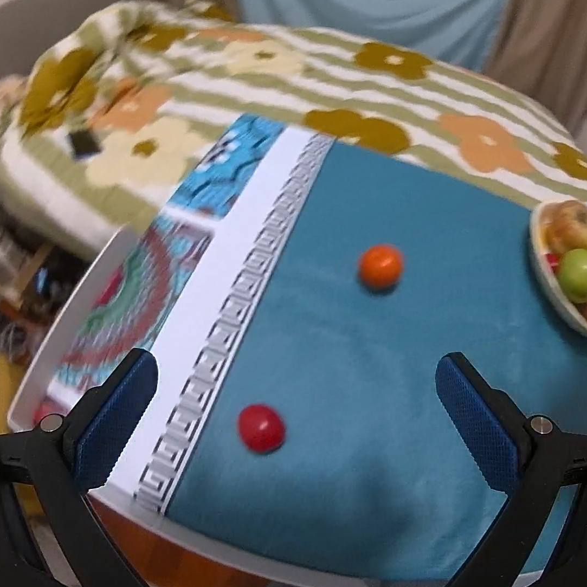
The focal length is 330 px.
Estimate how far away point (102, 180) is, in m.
0.578
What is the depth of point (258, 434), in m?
0.188
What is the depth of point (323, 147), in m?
0.391
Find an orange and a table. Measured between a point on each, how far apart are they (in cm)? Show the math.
Orange: pixel (380, 266), depth ≈ 26.2 cm
Table: pixel (355, 360), depth ≈ 24.4 cm
Offset across the image ≈ 7.5 cm
Depth offset = 26.2 - 24.4 = 1.8 cm
Straight-line distance = sqrt(offset across the image^2 + depth offset^2) = sqrt(7.5^2 + 1.8^2) = 7.7 cm
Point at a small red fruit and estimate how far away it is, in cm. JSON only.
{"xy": [261, 427], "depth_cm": 18.9}
